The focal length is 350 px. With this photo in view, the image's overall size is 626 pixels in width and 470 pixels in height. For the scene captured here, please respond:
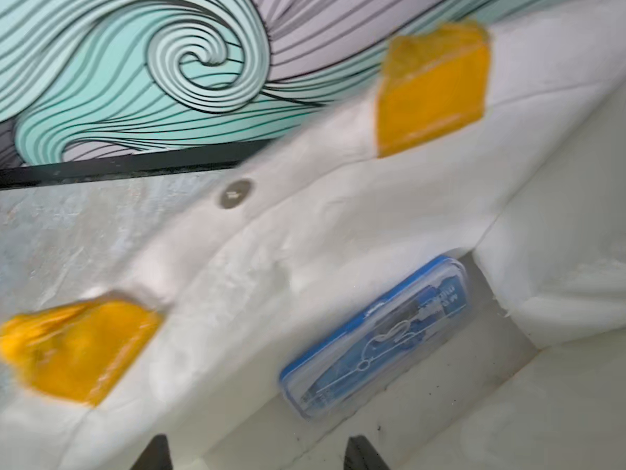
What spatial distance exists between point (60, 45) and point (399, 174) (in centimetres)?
30.6

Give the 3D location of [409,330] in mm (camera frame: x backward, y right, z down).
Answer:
(-272, 67, 65)

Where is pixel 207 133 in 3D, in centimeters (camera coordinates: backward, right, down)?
(-37.9, -11.7, -10.3)

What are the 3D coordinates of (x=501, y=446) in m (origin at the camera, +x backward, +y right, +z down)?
(-0.220, 0.105, 0.114)

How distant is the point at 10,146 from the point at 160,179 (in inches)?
7.76

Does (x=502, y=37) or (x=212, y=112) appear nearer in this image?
(x=502, y=37)

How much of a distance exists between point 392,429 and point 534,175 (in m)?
0.182

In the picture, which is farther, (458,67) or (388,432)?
(388,432)

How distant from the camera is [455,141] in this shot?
0.149m

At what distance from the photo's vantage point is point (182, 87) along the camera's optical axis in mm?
330

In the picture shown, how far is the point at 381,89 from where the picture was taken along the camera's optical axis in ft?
0.392

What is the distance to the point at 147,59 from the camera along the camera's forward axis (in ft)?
0.982

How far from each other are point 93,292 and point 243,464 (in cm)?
21.7

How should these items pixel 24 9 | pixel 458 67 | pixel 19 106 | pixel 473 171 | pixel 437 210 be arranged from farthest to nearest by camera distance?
1. pixel 19 106
2. pixel 24 9
3. pixel 437 210
4. pixel 473 171
5. pixel 458 67

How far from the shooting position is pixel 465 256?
302 millimetres

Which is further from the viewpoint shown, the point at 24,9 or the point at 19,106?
the point at 19,106

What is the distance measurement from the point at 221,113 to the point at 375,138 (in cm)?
27.1

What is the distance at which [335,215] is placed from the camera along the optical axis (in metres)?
0.158

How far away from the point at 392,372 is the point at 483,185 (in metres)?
0.148

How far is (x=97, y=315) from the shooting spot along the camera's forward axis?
104mm

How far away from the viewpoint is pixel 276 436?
26.8 centimetres

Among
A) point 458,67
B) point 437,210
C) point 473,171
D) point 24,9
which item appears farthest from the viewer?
point 24,9

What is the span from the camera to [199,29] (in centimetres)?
28.4
